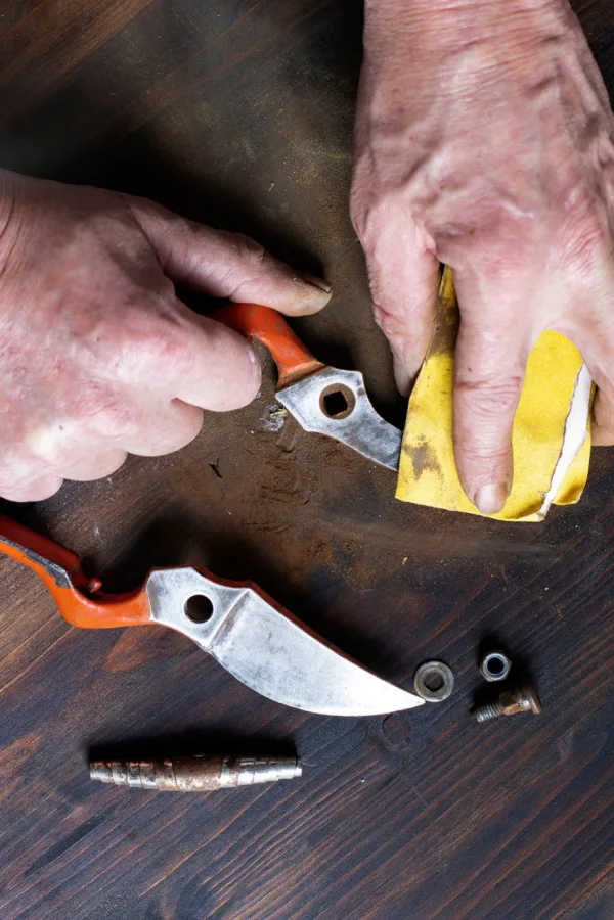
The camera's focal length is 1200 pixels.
(1) Wider than 40 millimetres? I mean the metal blade at (270,648). True or false?
Solution: False.
(2) I'm curious how wide the rusty metal part at (194,773) is. In mm, please. Answer in a sentence.
Solution: The breadth of the rusty metal part at (194,773) is about 12 millimetres.
(3) Regardless of distance from the camera, is the metal blade at (270,648) or the rusty metal part at (194,773) bigger? Answer in a sentence.
Solution: Size-wise, of the metal blade at (270,648) and the rusty metal part at (194,773), the bigger one is the metal blade.
(4) Measure longest side of the steel screw. In mm, please. Answer in a sentence.
Solution: The real-world length of the steel screw comes to approximately 22 millimetres.
(5) How far would I have to move to get from the red-orange grip at (271,338) to the disassembled pruning shears at (318,387) in a straight line, in mm? Answer in a sentence.
Solution: The distance of the red-orange grip at (271,338) from the disassembled pruning shears at (318,387) is about 23 millimetres.
(6) If you stretched a string from the rusty metal part at (194,773) straight to the metal blade at (270,648), how long would it be, in mm? Answer in a sentence.
Solution: The distance of the rusty metal part at (194,773) from the metal blade at (270,648) is about 51 millimetres.
